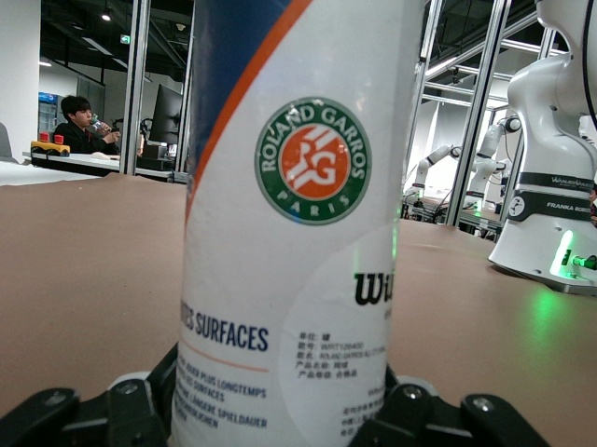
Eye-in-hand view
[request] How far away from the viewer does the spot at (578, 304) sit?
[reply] Approx. 50.7cm.
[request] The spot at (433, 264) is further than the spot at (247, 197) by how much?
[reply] Approx. 54.4cm.
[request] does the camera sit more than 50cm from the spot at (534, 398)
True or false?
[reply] False.
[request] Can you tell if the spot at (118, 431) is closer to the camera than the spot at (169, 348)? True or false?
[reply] True.
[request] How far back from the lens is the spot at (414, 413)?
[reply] Approx. 10.0cm.
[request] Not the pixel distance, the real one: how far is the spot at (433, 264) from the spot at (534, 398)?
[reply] Approx. 40.1cm.
